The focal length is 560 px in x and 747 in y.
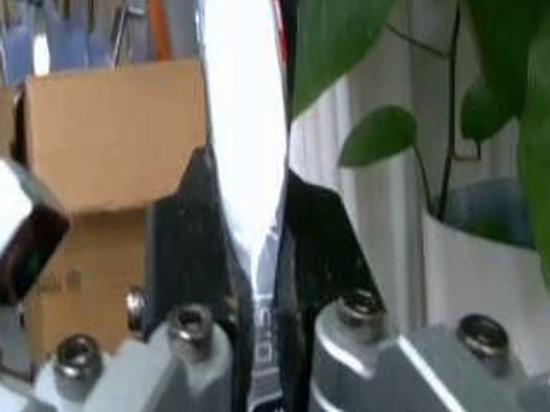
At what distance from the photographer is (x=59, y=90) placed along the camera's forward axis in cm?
80.1

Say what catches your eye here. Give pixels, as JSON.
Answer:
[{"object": "flat white wrapper", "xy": [239, 16]}]

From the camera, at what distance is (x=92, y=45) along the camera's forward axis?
1.337 metres

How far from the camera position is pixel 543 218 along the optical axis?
1.140 ft

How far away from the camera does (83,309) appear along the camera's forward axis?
0.857 meters

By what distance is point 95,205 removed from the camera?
2.603 ft

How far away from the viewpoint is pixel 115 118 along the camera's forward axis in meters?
0.829

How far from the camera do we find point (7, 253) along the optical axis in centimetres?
21.7
